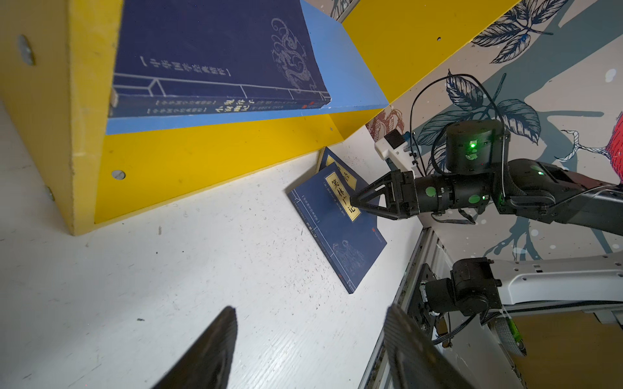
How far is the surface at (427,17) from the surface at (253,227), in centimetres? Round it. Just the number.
46
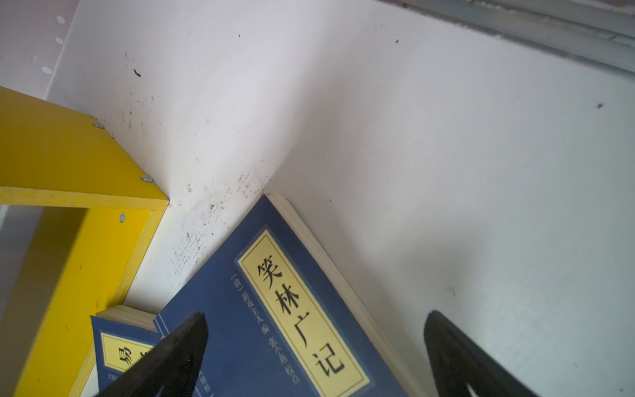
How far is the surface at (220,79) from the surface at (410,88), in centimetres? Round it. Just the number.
16
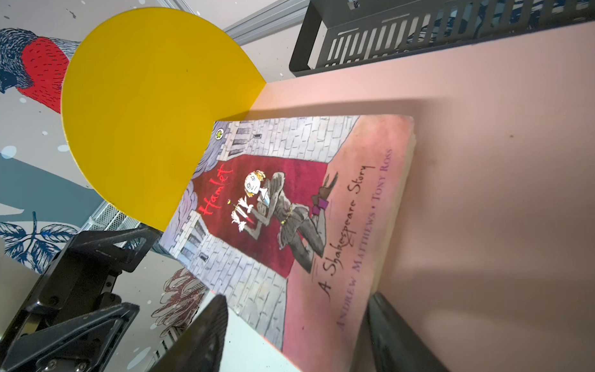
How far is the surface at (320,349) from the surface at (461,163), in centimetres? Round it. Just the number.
11
